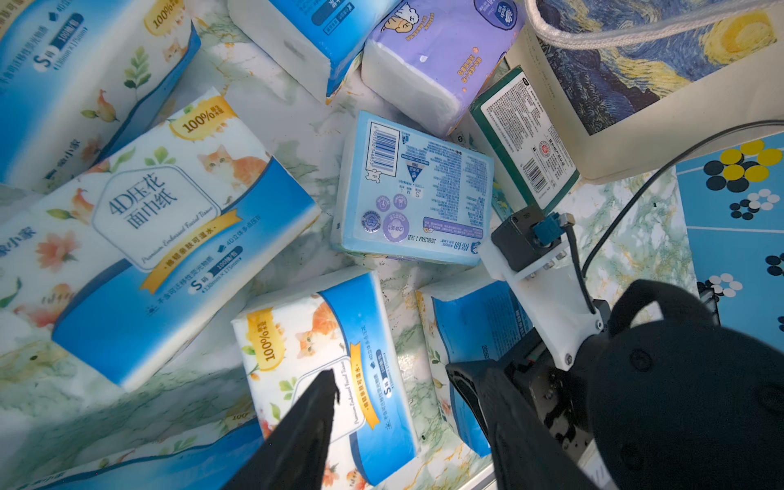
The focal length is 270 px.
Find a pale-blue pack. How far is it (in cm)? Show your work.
Location: (415, 189)
Edges: (406, 257), (425, 134)
Size in pixels = √((425 - 406)² + (257 - 134)²) = 124 px
Actual size ≈ 10.0 cm
Depth = focal length · actual size / size in pixels = 270 · 10.0 / 124 = 21.8 cm
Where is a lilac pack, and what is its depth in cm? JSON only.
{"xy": [437, 46], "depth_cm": 23.1}
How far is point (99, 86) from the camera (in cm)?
14.0
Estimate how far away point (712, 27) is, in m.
0.227
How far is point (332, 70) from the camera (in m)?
0.203
